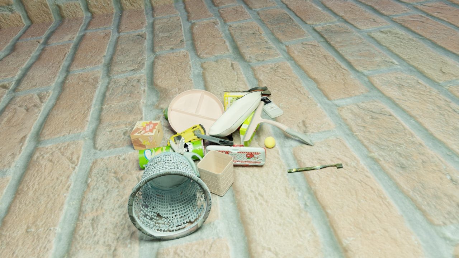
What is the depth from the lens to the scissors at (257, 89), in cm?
142.9
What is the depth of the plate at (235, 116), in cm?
126.4
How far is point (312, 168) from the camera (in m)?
1.098
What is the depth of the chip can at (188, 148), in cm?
118.4
